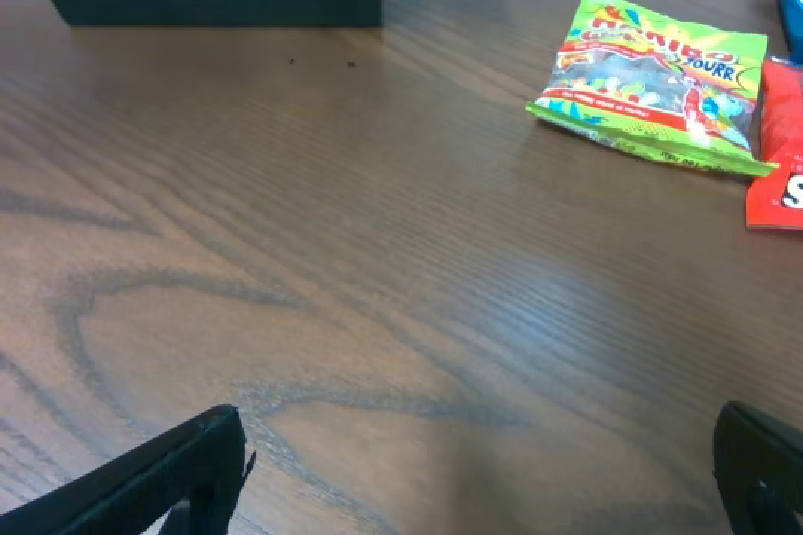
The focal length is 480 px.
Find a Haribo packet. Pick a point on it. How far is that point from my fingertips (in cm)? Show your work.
Where the fingertips would meet: pixel (470, 442), depth ≈ 9.5 cm
Haribo packet: pixel (652, 89), depth ≈ 29.2 cm
Forward = object depth − fingertip depth = 29.2 − 9.5 = 19.7 cm
Right of the fingertips ≈ 11.0 cm
Down from the fingertips ≈ -14.2 cm
Distance = √(forward² + right² + down²) = √(19.7² + 11.0² + (-14.2)²) = 26.7 cm
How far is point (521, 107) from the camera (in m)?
0.309
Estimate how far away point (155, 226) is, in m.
0.230
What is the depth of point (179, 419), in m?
0.184
